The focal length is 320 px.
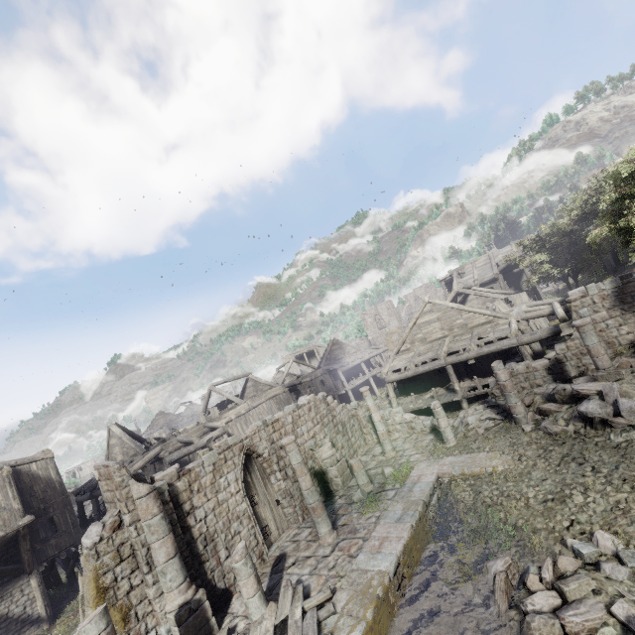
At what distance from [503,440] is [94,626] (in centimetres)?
1433

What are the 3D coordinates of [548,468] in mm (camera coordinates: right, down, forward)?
(7606, 4989, 10469)

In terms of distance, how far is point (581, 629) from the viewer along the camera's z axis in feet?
18.9

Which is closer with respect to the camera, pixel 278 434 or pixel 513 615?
pixel 513 615

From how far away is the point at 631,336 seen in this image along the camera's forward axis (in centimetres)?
1370

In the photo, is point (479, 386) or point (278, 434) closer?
point (278, 434)

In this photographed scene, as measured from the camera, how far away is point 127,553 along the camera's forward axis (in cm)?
924

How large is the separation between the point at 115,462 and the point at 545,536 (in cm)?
1233

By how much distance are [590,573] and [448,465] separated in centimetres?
653

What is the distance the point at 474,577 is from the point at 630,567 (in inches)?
130

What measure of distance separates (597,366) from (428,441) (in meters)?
8.72

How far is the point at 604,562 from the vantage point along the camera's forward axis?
6.83m

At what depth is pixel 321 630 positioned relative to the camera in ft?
25.3

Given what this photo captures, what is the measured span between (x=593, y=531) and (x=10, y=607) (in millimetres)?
25060

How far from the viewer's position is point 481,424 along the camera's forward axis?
51.6ft

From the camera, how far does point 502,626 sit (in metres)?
6.79

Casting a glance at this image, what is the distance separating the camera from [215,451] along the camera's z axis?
41.0 ft

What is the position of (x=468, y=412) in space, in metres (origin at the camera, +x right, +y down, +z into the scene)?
(8.18, 5.12, 17.17)

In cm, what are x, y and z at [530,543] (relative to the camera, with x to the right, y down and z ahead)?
(562, 597, 839)

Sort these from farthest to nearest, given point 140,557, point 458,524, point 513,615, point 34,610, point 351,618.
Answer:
point 34,610, point 458,524, point 140,557, point 351,618, point 513,615

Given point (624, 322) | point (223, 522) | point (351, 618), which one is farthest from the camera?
point (624, 322)

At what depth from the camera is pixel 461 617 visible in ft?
24.0

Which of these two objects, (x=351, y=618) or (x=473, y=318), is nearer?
(x=351, y=618)
